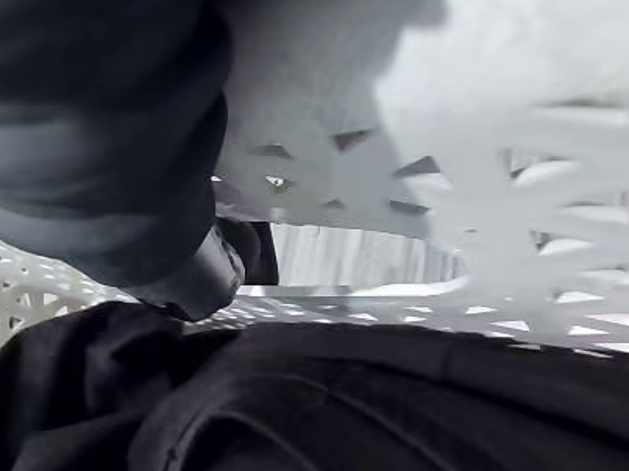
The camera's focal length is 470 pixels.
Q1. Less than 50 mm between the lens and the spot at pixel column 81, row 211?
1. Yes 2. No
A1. 2

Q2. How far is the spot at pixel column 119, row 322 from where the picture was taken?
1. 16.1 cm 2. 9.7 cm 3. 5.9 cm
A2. 1

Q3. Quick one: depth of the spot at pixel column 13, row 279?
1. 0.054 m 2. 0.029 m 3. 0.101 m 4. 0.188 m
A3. 4

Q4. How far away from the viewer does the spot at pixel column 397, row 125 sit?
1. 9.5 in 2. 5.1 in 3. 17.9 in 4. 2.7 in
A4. 4

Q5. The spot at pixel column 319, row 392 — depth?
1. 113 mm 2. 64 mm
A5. 1

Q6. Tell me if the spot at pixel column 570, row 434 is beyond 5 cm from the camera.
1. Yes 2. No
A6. 1

